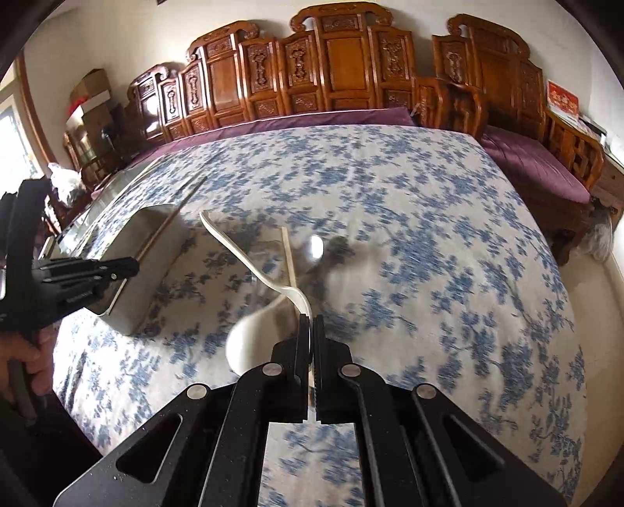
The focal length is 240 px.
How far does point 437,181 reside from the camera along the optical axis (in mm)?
351

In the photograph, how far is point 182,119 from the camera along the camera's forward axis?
4.085ft

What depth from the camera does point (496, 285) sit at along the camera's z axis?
0.697 ft

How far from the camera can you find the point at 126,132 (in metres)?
1.33

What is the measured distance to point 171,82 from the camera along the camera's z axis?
3.550 feet

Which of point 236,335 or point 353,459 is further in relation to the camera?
point 236,335

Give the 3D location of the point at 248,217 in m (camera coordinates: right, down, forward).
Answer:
(-0.095, -0.071, 0.355)

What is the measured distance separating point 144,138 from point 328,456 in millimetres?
2146

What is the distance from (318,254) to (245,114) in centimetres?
129.9

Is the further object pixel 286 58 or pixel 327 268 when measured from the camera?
pixel 286 58

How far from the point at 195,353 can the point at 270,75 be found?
4.471 feet

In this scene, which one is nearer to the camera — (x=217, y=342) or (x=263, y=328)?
(x=263, y=328)

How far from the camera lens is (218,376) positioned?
0.20 metres

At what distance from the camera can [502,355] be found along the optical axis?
16.4cm

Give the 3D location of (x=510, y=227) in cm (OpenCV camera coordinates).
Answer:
(29.8, -5.4, 26.3)

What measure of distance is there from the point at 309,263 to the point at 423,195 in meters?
0.21

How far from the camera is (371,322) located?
219 millimetres

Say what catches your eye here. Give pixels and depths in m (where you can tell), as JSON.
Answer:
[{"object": "chopstick", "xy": [289, 254], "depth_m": 0.280}, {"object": "tray", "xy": [156, 273], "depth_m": 0.286}, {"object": "metal spoon", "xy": [316, 248], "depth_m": 0.281}, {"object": "white spoon", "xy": [238, 250]}, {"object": "blue floral cloth", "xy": [429, 234], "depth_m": 0.277}]
